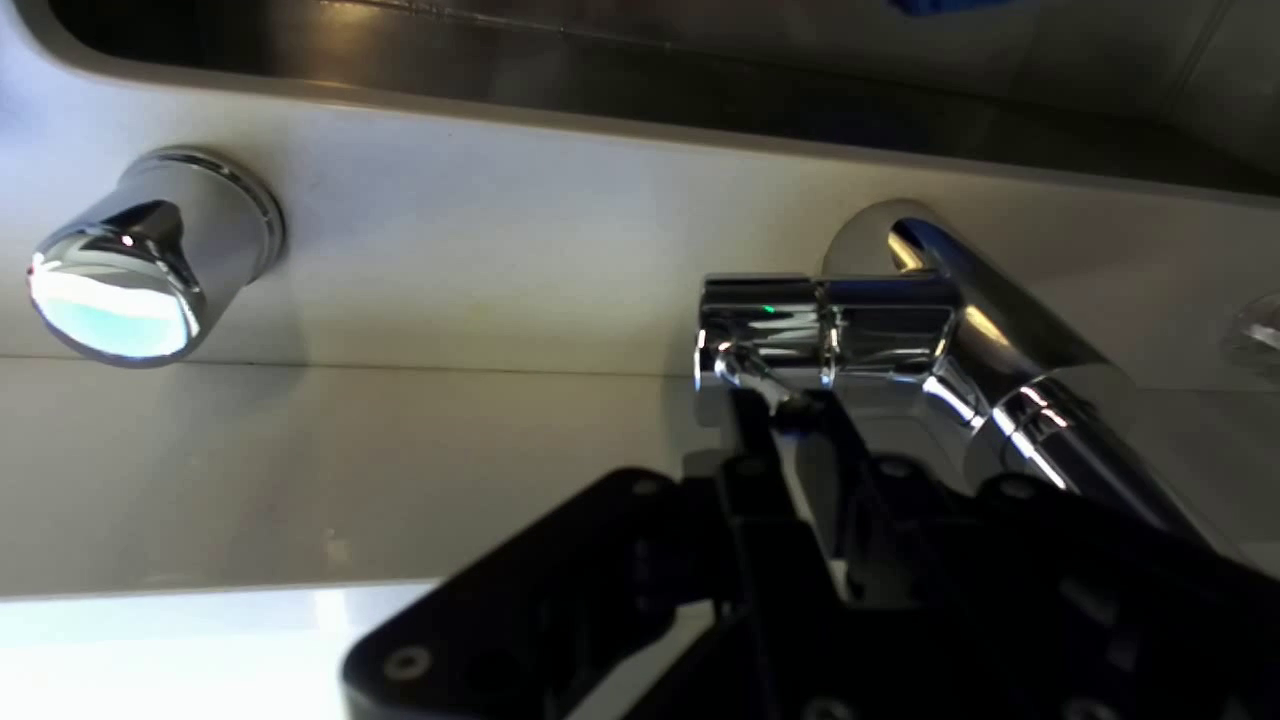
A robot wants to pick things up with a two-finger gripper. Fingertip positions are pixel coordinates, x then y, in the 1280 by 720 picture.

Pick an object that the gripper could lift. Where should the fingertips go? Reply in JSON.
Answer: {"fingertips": [[42, 171], [274, 309]]}

